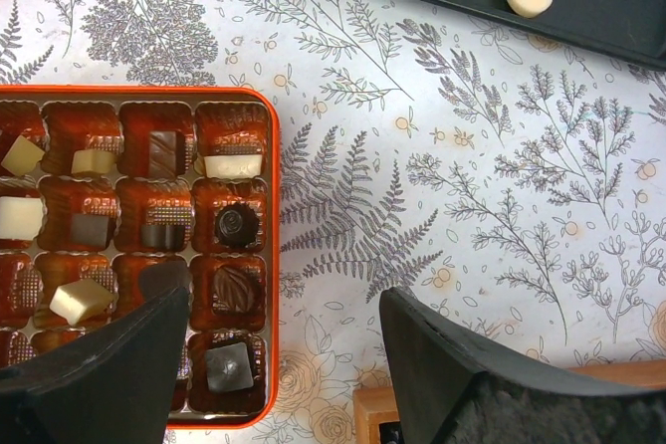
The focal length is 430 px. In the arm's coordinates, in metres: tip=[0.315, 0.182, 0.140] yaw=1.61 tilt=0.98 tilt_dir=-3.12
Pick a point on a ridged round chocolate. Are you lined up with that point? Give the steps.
Ridged round chocolate: pixel (236, 293)
Where the gripper would land if lowered straight down: (283, 293)
Gap right in the picture: about -0.029 m
Gap up in the picture: about 0.000 m
Picture right, in the arm's axes = (cos(yaw), sin(yaw)) = (cos(1.61), sin(1.61)) = (-0.039, 0.999)
Picture up, in the arm's axes = (-sin(yaw), cos(yaw)) = (-0.999, -0.039)
Move = gap right * picture right + gap up * picture up = -0.029 * (-0.039, 0.999) + 0.000 * (-0.999, -0.039) = (0.001, -0.029) m
New position = tip + move = (0.315, 0.182) + (0.001, -0.029) = (0.316, 0.153) m
Distance to move = sqrt(0.001^2 + (-0.029)^2) = 0.029 m
Lined up (within 0.02 m)? 0.029 >= 0.02, so no
